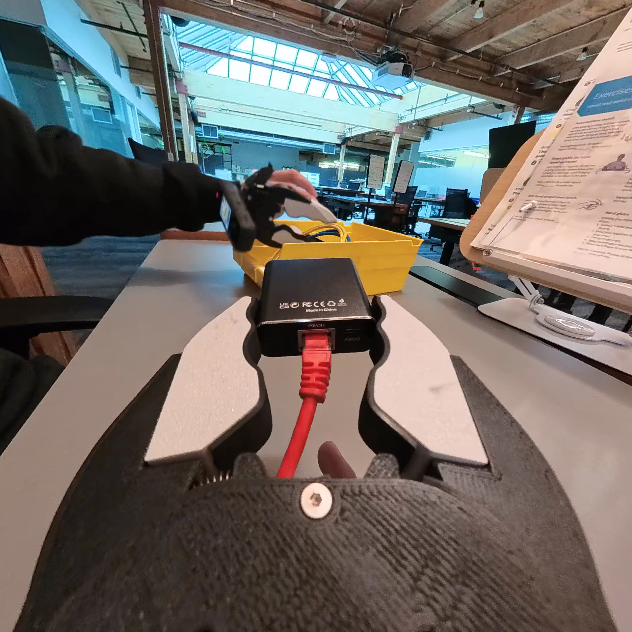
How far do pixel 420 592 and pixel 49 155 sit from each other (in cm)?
50.5

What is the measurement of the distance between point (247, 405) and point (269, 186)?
38.0cm

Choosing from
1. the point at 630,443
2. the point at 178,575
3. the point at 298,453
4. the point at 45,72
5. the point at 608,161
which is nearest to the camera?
the point at 178,575

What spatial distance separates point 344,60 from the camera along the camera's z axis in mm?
4533

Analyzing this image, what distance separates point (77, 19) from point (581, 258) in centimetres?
706.6

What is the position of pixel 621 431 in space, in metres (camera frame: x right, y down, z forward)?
(0.278, 0.105, 0.241)

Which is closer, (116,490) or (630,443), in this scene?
(116,490)

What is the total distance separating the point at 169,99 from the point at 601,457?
226.61 inches

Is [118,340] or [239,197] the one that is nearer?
[118,340]

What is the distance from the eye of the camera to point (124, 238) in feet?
11.89

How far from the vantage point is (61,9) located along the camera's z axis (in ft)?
12.18

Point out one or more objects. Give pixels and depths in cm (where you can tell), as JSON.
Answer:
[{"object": "black switch", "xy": [309, 283], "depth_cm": 13.2}, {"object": "black strip", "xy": [455, 283], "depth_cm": 60.8}, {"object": "grey table", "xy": [164, 307], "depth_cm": 37.4}, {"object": "dark chair armrest", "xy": [51, 314], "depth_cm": 38.2}, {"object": "yellow bin", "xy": [376, 260], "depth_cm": 44.7}, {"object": "red ethernet cord", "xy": [313, 372]}]

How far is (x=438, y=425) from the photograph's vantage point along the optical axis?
0.07 meters

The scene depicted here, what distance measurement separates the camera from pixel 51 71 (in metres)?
3.75

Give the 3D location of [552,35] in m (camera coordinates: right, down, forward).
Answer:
(3.831, -4.547, 4.301)

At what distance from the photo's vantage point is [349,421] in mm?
223

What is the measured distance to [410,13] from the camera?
3.99 meters

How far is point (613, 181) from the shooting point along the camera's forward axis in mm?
330
